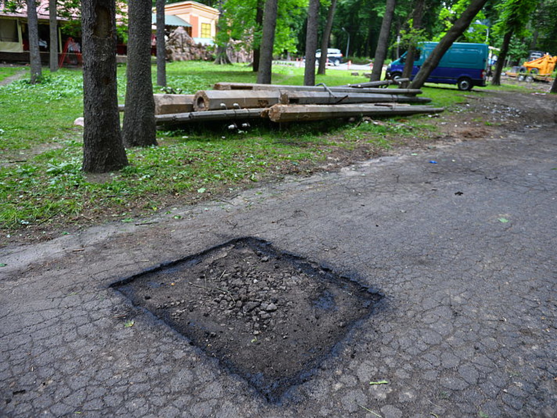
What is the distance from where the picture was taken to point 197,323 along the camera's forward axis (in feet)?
10.1

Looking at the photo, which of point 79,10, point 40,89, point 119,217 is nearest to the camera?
point 119,217

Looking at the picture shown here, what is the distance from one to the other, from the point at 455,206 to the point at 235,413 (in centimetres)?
445

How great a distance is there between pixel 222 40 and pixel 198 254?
22022 mm

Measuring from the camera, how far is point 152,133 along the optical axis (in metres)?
7.82

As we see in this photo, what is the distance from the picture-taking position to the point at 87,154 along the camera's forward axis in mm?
5938

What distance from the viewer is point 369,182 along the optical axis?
262 inches

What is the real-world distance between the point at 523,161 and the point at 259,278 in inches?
279

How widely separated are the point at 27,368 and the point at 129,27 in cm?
667

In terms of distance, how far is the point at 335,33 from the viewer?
6191 cm

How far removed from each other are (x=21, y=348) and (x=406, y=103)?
43.7 feet

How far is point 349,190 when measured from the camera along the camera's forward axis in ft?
20.4

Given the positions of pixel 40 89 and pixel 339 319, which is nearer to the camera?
pixel 339 319

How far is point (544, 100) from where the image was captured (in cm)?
1908

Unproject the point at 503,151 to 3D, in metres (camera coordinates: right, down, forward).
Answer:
(5.05, -1.30, 9.17)

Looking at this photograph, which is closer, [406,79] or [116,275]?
[116,275]

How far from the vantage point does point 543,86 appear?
1212 inches

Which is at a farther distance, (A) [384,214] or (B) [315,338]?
(A) [384,214]

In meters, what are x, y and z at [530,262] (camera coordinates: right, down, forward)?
(2.54, 0.54, 4.11)

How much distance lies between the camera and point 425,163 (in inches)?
312

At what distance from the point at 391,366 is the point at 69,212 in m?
4.10

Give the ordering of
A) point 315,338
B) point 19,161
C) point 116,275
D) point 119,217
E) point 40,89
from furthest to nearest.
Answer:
point 40,89 > point 19,161 > point 119,217 > point 116,275 > point 315,338

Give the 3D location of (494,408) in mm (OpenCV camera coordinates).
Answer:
(1262, 1163, 2381)
